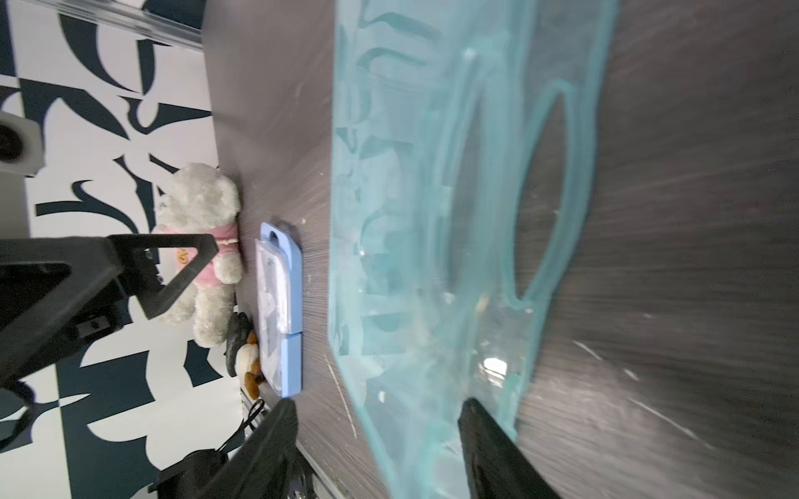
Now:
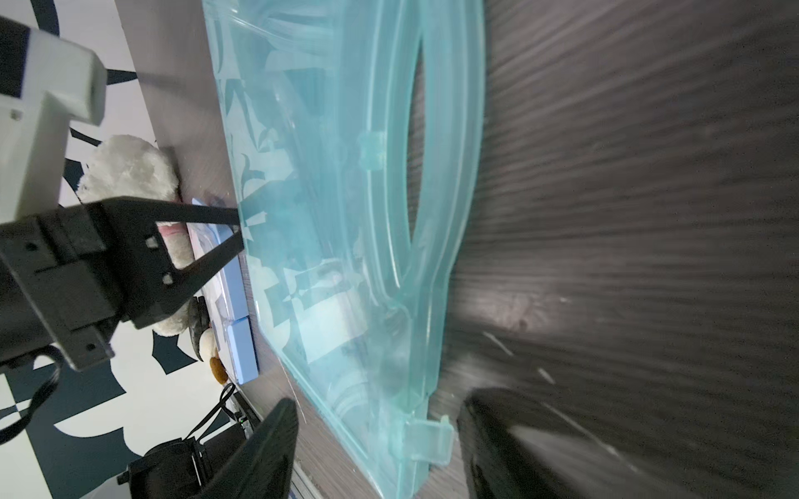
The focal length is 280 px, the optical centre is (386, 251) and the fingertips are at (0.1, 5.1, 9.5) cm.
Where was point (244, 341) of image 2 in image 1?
[294, 356]
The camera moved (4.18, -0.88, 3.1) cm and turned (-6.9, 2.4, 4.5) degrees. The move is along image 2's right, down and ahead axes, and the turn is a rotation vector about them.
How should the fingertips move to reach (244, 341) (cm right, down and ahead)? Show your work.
In image 1: (294, 356)
Lens distortion: small
Corrected for the turn = (294, 356) rotated by (6.9, -2.4, -4.5) degrees = (292, 327)
Shift in x = 292 - 244 = 48 px
Pixels from centre = 292 - 386 = -94 px
Depth = (focal length * move right - pixels from centre * move ahead) / shift = (280 * 4.18 - (-94) * 3.1) / 48 = (1170.4 - (-291.4)) / 48 = 1461.8 / 48 = 30.5 cm
Right of the camera: about -15.5 cm
Down from the camera: about 9.1 cm
From the fingertips = (right, down, depth) - fingertips = (-15.5, 9.1, 30.5) - (0.1, 5.1, 9.5) = (-15.6, 4.0, 21.0) cm
If I closed now, would that point be between the fingertips? no
